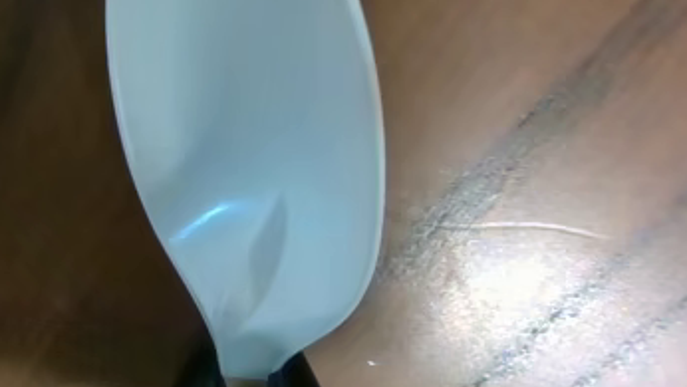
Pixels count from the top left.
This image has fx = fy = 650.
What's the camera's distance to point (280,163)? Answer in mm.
approximately 82 millimeters
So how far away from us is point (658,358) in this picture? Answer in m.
approximately 0.100 meters
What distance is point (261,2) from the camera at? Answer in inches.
approximately 3.0 inches
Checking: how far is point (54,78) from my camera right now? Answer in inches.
approximately 3.0 inches
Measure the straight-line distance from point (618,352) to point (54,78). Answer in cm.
approximately 8.7 centimeters
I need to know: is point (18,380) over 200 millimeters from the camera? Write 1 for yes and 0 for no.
0
